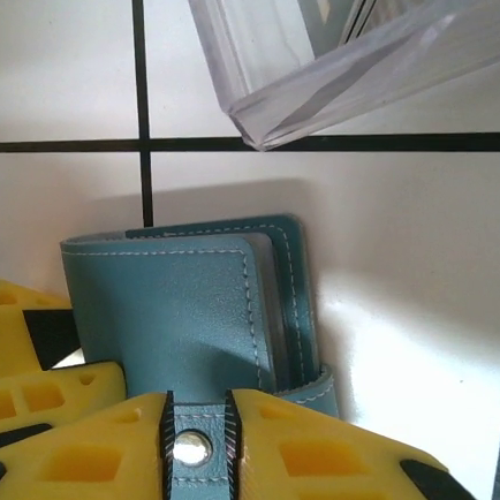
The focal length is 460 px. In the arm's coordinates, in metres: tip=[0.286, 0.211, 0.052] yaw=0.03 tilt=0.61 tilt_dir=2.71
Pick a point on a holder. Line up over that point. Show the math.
Holder: at (167, 311)
Going straight down, the gripper lands at: (250, 368)
Error right in the image ≈ -0.025 m
Error up in the image ≈ 0.010 m
Image right, in the arm's axes = (cos(yaw), sin(yaw)) = (cos(0.03), sin(0.03)) = (1.000, 0.030)
Image up, in the arm's axes = (-sin(yaw), cos(yaw)) = (-0.030, 1.000)
Move = error right × image right + error up × image up = -0.025 × (1.000, 0.030) + 0.010 × (-0.030, 1.000) = (-0.025, 0.009) m
Target = tip + move = (0.286, 0.211) + (-0.025, 0.009) = (0.261, 0.220) m
Length of the move = √((-0.025)² + 0.009²) = 0.027 m
Lined up already (within 0.02 m)? 0.027 ≥ 0.02, so no
